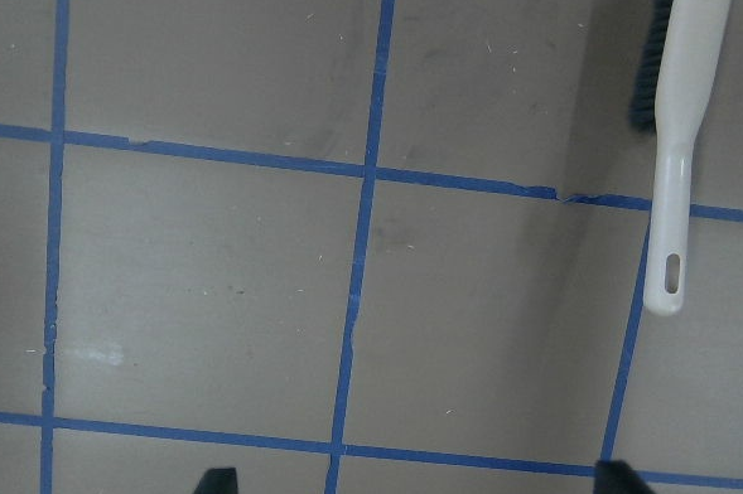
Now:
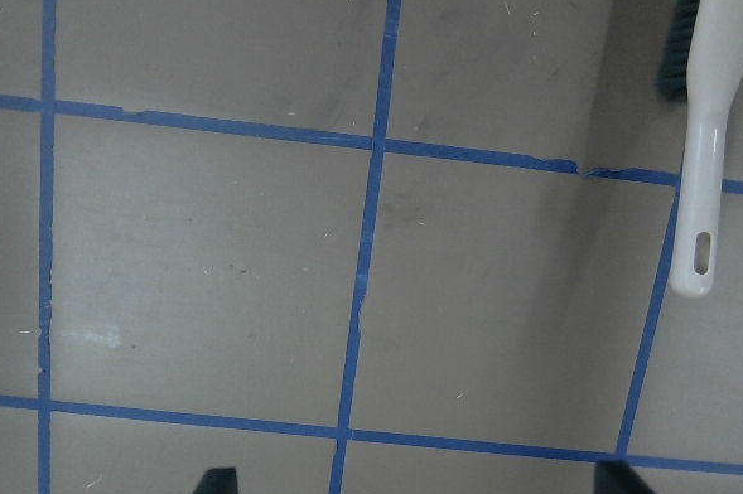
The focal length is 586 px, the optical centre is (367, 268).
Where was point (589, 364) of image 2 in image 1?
[572, 380]
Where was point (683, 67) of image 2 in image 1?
[651, 101]
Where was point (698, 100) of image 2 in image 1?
[666, 131]
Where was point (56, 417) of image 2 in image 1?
[58, 434]
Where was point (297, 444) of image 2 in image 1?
[292, 459]
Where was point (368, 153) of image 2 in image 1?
[360, 180]
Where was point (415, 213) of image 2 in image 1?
[405, 237]
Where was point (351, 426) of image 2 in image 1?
[344, 441]
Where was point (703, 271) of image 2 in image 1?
[673, 291]
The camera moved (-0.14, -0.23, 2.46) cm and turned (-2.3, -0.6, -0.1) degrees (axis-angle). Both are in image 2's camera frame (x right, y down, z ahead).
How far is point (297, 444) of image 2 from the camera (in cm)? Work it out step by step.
Same point in image 1: (292, 459)
Lens distortion: small
Corrected for the turn = (292, 459) rotated by (2.3, 0.6, 0.1) degrees = (299, 433)
Shift in y = 433 − 444 = -11 px
Pixels from centre = 433 − 268 = 165 px
Depth = (focal length × move down − pixels from centre × move ahead) / shift = (586 × (-0.23) − 165 × 2.46) / (-11) = (-134.78 − 405.9) / (-11) = -540.68 / (-11) = 49.2 cm
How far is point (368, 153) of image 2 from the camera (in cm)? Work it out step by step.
Same point in image 1: (360, 180)
Lens distortion: small
Corrected for the turn = (360, 180) rotated by (2.3, 0.6, 0.1) degrees = (366, 156)
Shift in y = 156 − 153 = 3 px, too small to triangulate
Depth by eye ≈ 44.3 cm
